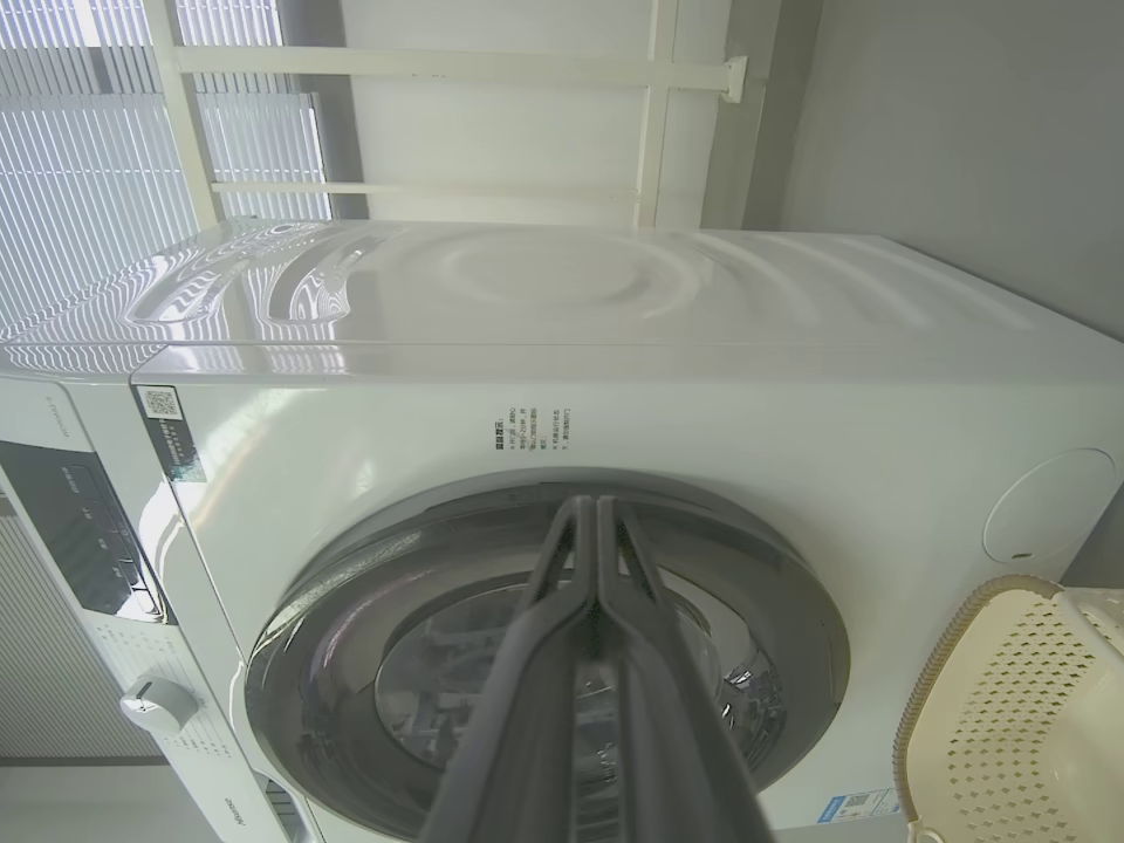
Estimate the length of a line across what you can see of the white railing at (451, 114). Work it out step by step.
Actual size ~ 93.8 cm
Edge pixels: (168, 114), (665, 114)
Apparent size = 665 - 168 = 497 px
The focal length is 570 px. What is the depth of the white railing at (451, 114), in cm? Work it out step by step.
Depth = focal length * actual size / apparent size = 570 * 93.8 / 497 = 107.6 cm
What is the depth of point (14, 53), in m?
1.009
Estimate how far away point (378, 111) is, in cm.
112.5
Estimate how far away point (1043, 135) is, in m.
0.534
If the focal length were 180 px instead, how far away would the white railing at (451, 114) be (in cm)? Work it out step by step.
Depth = focal length * actual size / apparent size = 180 * 93.8 / 497 = 34.0 cm
